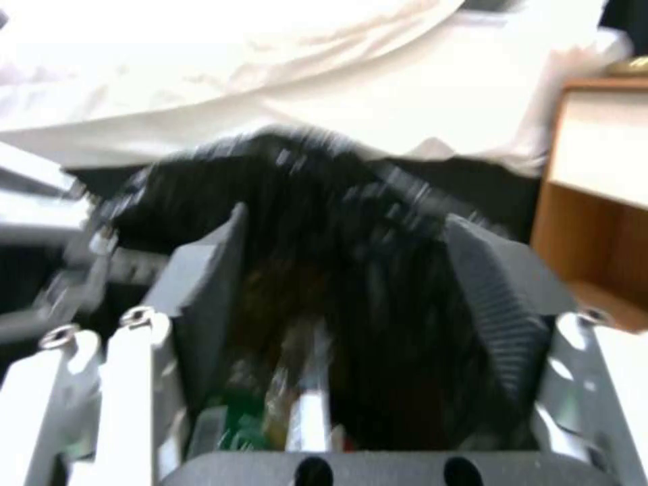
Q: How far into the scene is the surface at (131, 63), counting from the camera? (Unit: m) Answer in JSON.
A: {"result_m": 0.399}
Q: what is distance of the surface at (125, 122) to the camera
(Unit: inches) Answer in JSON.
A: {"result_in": 16.9}
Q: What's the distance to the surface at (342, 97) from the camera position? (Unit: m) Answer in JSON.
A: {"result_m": 0.521}
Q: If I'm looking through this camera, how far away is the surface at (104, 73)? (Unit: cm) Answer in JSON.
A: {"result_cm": 39.7}
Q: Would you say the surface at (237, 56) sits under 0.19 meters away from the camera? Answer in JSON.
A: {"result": false}
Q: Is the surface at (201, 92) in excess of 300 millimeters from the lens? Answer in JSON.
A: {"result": true}
